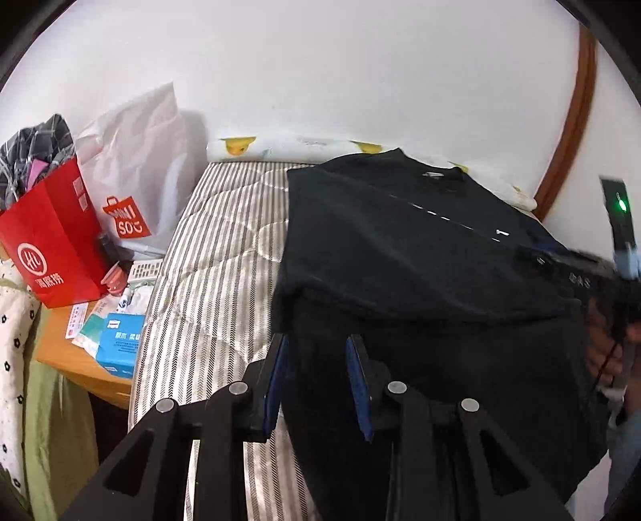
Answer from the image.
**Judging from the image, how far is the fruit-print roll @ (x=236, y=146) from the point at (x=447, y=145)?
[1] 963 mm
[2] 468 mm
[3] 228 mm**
[2]

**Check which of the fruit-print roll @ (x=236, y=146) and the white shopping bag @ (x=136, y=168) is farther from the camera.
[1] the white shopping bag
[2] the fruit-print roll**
[2]

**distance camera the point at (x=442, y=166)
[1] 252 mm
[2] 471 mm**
[2]

